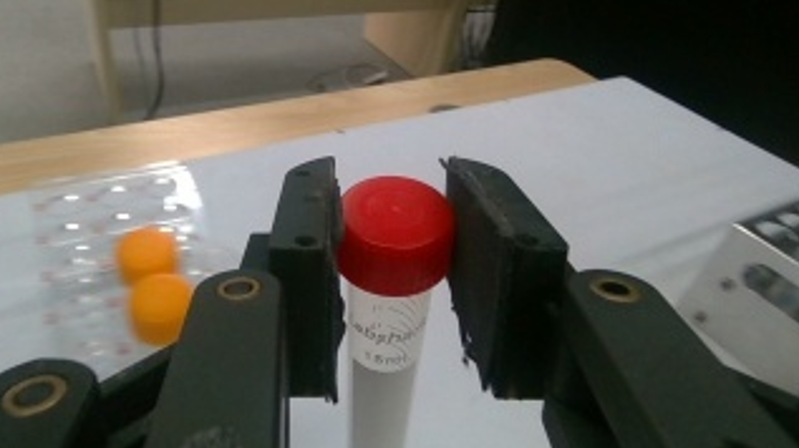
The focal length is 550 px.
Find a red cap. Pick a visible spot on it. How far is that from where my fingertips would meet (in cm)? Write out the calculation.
Where the fingertips would meet: at (383, 205), depth ≈ 11.2 cm
Red cap: at (396, 245), depth ≈ 9.7 cm
Ahead = object depth − fingertip depth = 9.7 − 11.2 = -1.5 cm
Right of the fingertips ≈ 0.1 cm
Down from the fingertips ≈ 0.7 cm
Straight-line distance = √(ahead² + right² + down²) = √((-1.5)² + 0.1² + 0.7²) = 1.7 cm
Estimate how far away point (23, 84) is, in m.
1.846
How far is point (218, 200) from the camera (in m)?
0.395
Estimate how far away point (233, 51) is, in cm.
219.9
